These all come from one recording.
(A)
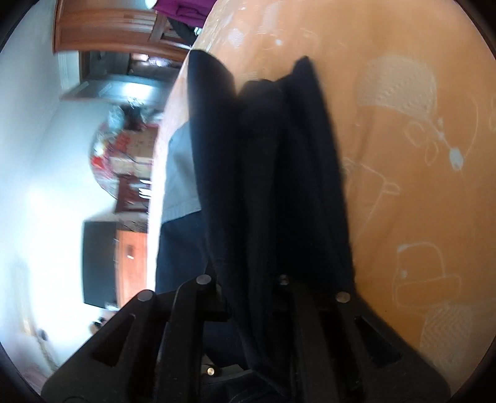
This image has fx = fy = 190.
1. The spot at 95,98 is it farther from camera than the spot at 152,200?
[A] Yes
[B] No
[A] Yes
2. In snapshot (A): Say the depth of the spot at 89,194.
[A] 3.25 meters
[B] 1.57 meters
[B] 1.57 meters
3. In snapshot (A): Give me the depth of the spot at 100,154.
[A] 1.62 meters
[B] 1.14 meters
[A] 1.62 meters
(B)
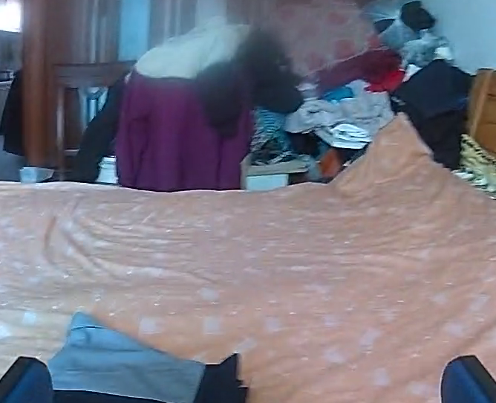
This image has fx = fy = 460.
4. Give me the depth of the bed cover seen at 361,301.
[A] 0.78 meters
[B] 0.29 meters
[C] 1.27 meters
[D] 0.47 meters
[A] 0.78 meters
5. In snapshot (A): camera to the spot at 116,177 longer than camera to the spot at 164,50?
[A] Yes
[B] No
[A] Yes
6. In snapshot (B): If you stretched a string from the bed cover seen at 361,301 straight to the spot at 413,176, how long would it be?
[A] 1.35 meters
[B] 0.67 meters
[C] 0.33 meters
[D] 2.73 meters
[B] 0.67 meters
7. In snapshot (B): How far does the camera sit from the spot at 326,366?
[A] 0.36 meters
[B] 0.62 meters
[B] 0.62 meters
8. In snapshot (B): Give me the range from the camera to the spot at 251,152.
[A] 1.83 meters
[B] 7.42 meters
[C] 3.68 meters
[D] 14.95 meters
[A] 1.83 meters
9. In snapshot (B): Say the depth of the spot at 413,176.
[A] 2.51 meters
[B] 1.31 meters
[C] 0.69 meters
[B] 1.31 meters
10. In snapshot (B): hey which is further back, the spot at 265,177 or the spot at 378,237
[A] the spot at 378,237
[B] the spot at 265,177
[B] the spot at 265,177
